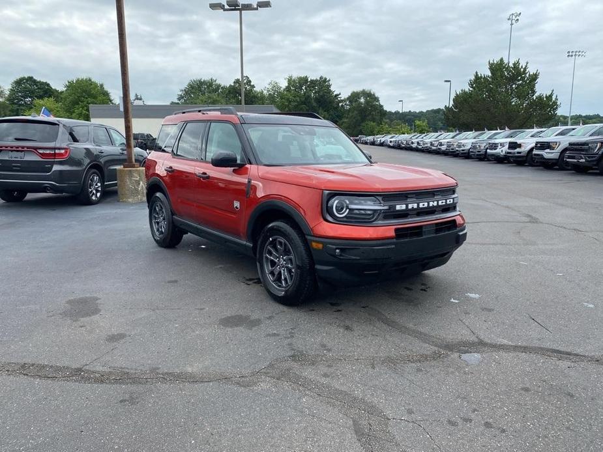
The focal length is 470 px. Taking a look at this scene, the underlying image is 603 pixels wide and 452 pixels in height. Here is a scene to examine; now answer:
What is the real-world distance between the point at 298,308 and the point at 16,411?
7.58ft

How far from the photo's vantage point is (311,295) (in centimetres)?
429

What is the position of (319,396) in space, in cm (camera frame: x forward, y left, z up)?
(291, -11, -105)

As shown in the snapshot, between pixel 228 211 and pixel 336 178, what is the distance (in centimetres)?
153

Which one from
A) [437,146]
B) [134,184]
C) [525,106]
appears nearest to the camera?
[134,184]

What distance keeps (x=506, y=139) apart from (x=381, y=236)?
24.1m

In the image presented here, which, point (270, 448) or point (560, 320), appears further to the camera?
point (560, 320)

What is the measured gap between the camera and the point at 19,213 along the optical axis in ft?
31.2

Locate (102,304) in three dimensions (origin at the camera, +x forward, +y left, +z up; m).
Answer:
(4.49, 1.90, -0.75)

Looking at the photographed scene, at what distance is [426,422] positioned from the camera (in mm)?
2643

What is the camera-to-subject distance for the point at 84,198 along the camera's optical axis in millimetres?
10406

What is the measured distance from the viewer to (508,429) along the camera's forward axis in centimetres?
258

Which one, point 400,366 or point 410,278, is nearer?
point 400,366

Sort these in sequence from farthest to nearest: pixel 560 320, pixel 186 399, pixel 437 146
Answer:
pixel 437 146, pixel 560 320, pixel 186 399

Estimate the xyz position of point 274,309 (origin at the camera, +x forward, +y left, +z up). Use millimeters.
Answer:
(4348, 246, -771)

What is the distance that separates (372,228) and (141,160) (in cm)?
1136

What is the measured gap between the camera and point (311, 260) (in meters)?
4.11

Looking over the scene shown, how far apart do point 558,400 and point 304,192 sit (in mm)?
2386

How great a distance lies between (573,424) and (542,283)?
2.72m

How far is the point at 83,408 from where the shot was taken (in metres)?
2.79

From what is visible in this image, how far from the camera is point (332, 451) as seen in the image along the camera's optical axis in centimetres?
241

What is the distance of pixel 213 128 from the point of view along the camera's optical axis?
18.4ft

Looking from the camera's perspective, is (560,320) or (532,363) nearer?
(532,363)
